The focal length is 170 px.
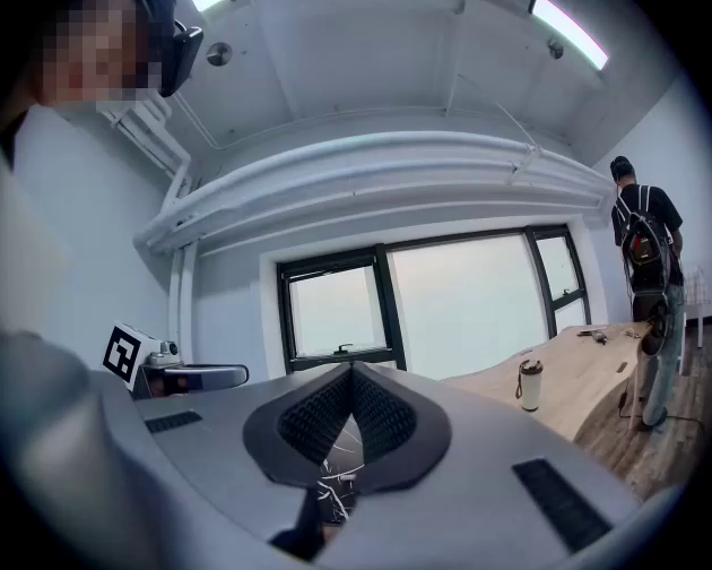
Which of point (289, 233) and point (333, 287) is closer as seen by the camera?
point (289, 233)

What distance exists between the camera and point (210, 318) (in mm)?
1166

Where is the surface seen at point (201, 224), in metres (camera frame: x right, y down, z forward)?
(-1.108, -0.428, 0.940)

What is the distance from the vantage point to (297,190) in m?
0.922

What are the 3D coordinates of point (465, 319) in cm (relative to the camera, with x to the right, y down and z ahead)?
(93.7, 30.0, 131.5)

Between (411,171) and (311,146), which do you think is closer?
(311,146)

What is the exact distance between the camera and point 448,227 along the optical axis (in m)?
1.252

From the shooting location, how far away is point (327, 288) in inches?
57.70

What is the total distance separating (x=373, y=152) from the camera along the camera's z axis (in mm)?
725

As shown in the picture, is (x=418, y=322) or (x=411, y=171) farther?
(x=418, y=322)

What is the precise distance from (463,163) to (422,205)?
16.41 inches

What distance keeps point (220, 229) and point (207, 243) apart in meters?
0.484

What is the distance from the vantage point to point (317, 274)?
1432 millimetres

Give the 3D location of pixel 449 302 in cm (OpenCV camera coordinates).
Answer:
(80.0, 15.3, 136.1)

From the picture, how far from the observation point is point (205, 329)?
3.786ft

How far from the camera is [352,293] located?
1.443 meters

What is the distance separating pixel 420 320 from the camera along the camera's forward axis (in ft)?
4.457

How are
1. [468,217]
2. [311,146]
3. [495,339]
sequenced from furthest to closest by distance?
1. [495,339]
2. [468,217]
3. [311,146]

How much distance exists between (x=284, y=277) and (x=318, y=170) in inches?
38.00

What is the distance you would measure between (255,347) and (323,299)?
2.163 ft

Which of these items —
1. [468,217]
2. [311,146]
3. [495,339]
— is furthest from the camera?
[495,339]

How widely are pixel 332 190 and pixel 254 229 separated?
76.6 centimetres

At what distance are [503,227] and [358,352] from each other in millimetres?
1830
